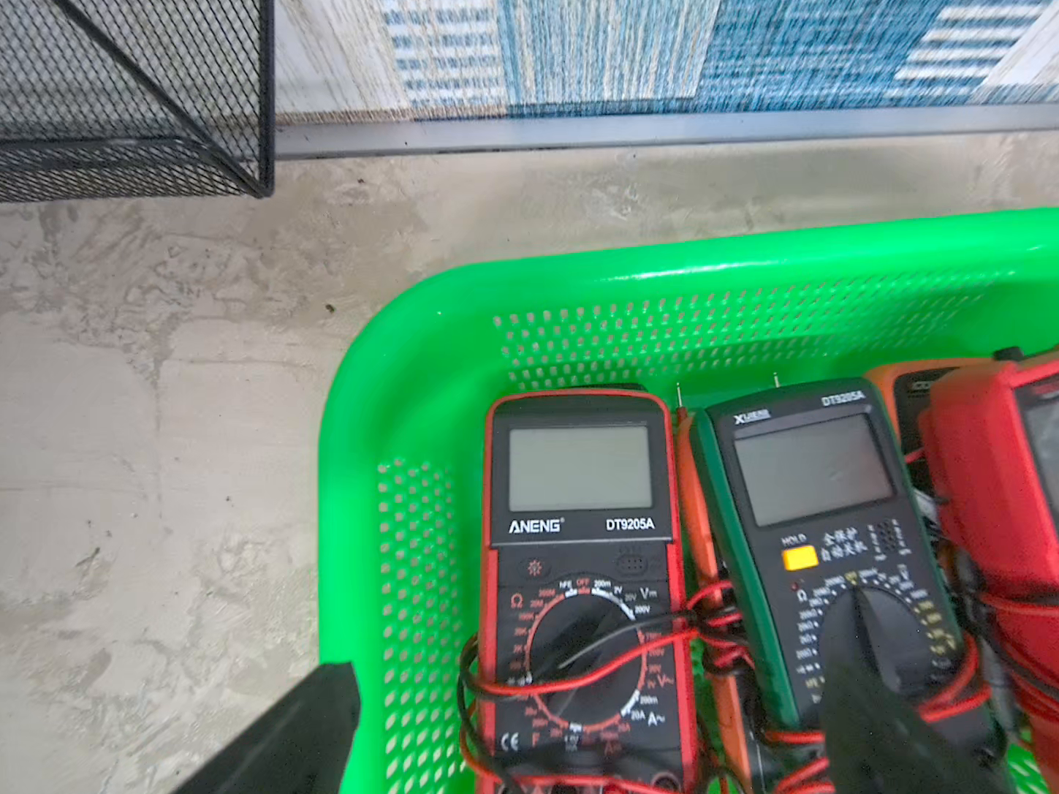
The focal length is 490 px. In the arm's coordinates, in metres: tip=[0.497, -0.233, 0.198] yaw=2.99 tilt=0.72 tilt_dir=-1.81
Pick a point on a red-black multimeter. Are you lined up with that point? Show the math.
Red-black multimeter: at (579, 552)
Where the gripper would land if it went straight down: (574, 613)
Offset right in the image ≈ 0.002 m
Offset up in the image ≈ 0.022 m
Image right, in the arm's axes = (cos(yaw), sin(yaw)) = (cos(2.99), sin(2.99)) = (-0.989, 0.151)
Image up, in the arm's axes = (-sin(yaw), cos(yaw)) = (-0.151, -0.989)
Move = offset right · image right + offset up · image up = 0.002 · (-0.989, 0.151) + 0.022 · (-0.151, -0.989) = (-0.005, -0.021) m
Goal = tip + move = (0.497, -0.233) + (-0.005, -0.021) = (0.492, -0.254) m
Length of the move = √((-0.005)² + (-0.021)²) = 0.022 m
Lined up (within 0.02 m)? 0.022 ≥ 0.02, so no
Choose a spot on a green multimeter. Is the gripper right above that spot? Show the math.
Green multimeter: at (817, 515)
Where the gripper would land if it went straight down: (574, 613)
Offset right in the image ≈ 0.096 m
Offset up in the image ≈ 0.034 m
Image right, in the arm's axes = (cos(yaw), sin(yaw)) = (cos(2.99), sin(2.99)) = (-0.989, 0.151)
Image up, in the arm's axes = (-sin(yaw), cos(yaw)) = (-0.151, -0.989)
Move = offset right · image right + offset up · image up = 0.096 · (-0.989, 0.151) + 0.034 · (-0.151, -0.989) = (-0.100, -0.019) m
Goal = tip + move = (0.497, -0.233) + (-0.100, -0.019) = (0.397, -0.252) m
Length of the move = √((-0.100)² + (-0.019)²) = 0.102 m
Lined up (within 0.02 m)? 0.102 ≥ 0.02, so no
